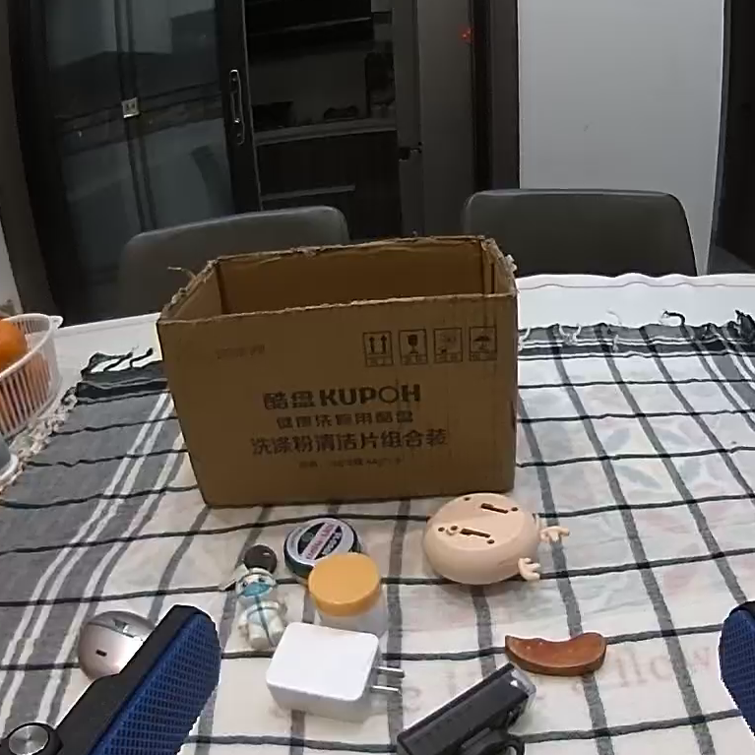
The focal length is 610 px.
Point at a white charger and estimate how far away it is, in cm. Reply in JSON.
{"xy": [323, 677], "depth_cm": 28.1}
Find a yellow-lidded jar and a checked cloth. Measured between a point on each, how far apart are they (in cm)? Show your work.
Yellow-lidded jar: pixel (346, 591), depth: about 31.1 cm
Checked cloth: pixel (705, 505), depth: about 41.4 cm
Difference across the image: about 23.9 cm
Depth difference = 41.4 - 31.1 = 10.3 cm
Straight-line distance = sqrt(difference across the image^2 + depth difference^2) = sqrt(23.9^2 + 10.3^2) = 26.0 cm
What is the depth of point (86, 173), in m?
1.442
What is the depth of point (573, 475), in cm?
45.0
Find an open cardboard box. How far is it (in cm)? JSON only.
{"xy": [350, 386], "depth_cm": 37.1}
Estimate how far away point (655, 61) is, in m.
1.356
